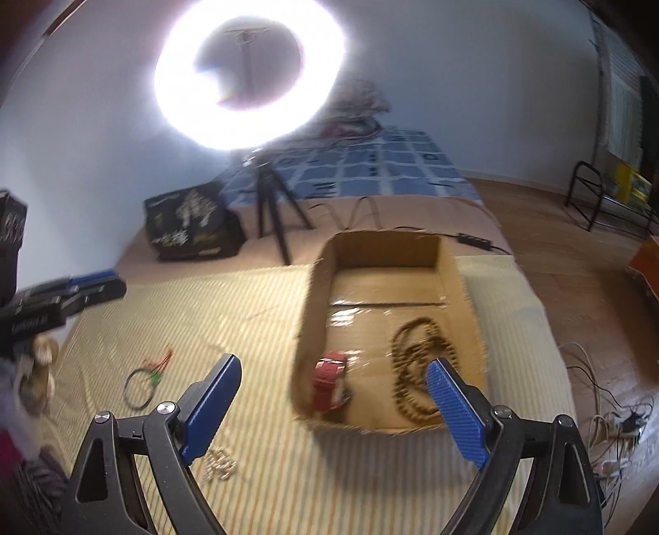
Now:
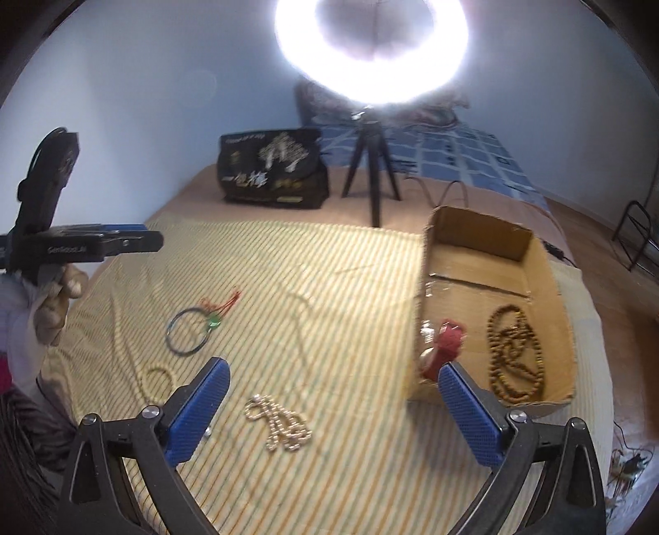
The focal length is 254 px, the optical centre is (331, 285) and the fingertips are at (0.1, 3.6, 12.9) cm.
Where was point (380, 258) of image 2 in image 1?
[286, 296]
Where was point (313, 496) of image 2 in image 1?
[245, 515]
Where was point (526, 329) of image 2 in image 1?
[435, 341]
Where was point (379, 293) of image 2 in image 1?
[284, 331]
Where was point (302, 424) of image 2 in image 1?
[228, 457]
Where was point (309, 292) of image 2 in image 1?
[225, 341]
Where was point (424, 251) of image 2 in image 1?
[309, 289]
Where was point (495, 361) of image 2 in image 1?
[399, 382]
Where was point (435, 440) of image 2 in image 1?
[344, 463]
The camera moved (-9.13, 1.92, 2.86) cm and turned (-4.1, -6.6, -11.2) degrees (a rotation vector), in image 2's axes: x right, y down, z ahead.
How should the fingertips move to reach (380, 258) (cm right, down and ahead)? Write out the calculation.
Match in image 1: (286, 296)
Lens distortion: small
Corrected for the turn = (286, 296) rotated by (4.1, 6.6, 11.2) degrees = (316, 272)
Shift in x = 316 - 380 = -64 px
Pixels from centre = 316 - 331 = -15 px
Depth = (focal length * move right - pixels from centre * move ahead) / shift = (254 * (-9.13) - (-15) * 2.86) / (-64) = (-2319.02 - (-42.9)) / (-64) = -2276.12 / (-64) = 35.6 cm
Right of the camera ~ 7.0 cm
Down from the camera ~ -3.9 cm
Offset = (right, down, depth) - fingertips = (7.0, -3.9, 35.6) - (0.1, 3.6, 12.9) = (6.9, -7.5, 22.7) cm
Between the fingers? no
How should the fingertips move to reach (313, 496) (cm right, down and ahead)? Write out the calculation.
Match in image 1: (245, 515)
Lens distortion: too large to triangulate
Depth ~ 16.1 cm
Right of the camera ~ -1.6 cm
Down from the camera ~ 18.0 cm
Offset = (right, down, depth) - fingertips = (-1.6, 18.0, 16.1) - (0.1, 3.6, 12.9) = (-1.7, 14.4, 3.2) cm
Between the fingers? no
